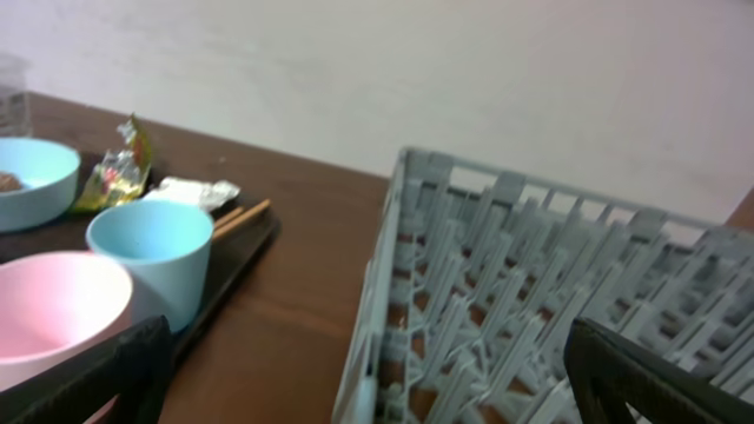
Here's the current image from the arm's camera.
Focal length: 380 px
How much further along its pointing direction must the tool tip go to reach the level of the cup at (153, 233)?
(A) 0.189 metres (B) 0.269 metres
(A)
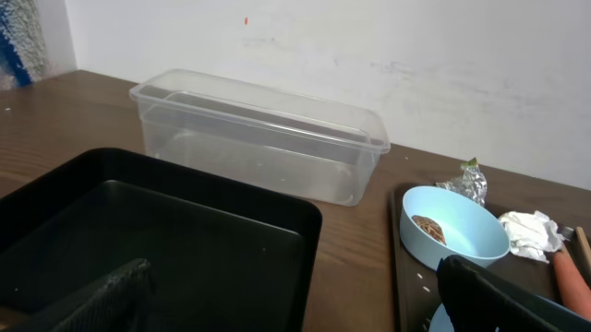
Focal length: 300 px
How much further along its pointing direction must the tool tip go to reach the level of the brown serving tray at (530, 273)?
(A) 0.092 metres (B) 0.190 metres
(B)
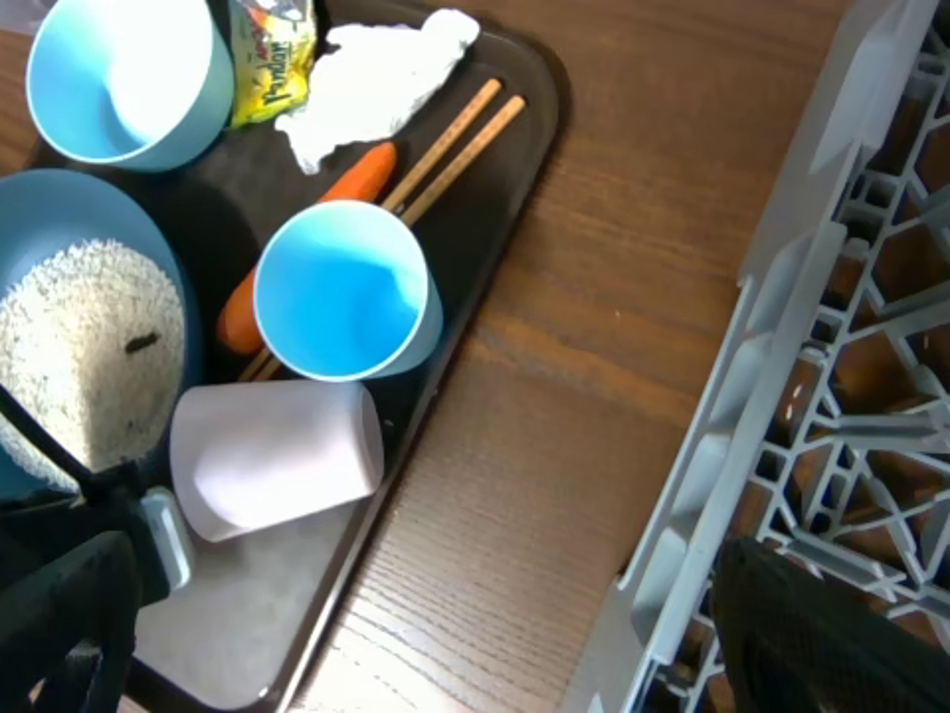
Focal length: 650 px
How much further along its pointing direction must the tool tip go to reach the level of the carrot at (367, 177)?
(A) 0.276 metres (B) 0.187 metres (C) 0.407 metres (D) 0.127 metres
(A)
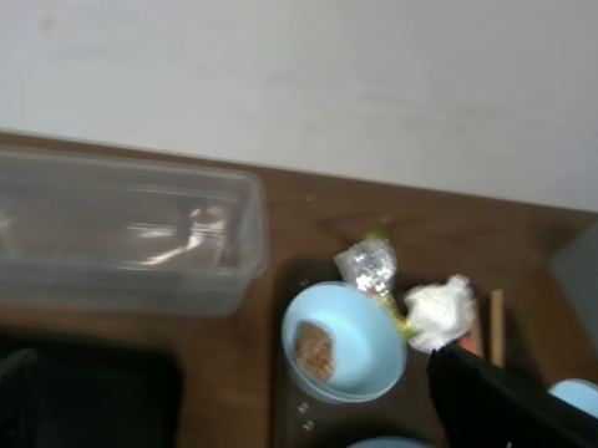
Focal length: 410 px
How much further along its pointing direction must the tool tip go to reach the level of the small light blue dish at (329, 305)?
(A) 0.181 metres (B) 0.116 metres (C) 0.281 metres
(C)
